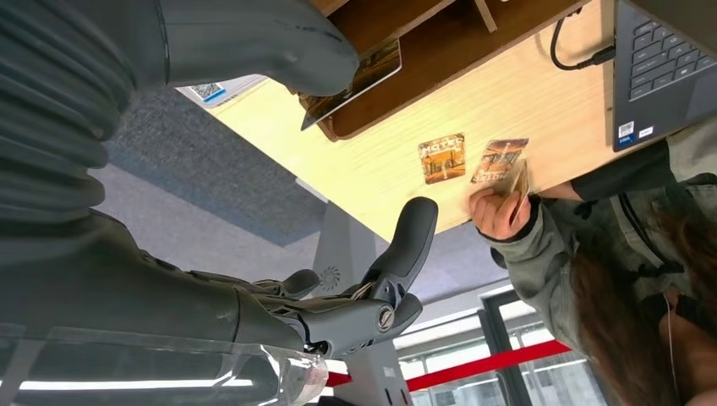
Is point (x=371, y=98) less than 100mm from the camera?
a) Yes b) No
b

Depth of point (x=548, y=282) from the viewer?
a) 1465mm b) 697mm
b

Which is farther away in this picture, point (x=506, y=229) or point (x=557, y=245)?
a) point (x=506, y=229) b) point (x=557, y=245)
b

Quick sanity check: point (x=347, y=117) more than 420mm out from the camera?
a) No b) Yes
a

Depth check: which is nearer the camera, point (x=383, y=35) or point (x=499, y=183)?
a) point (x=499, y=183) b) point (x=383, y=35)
b

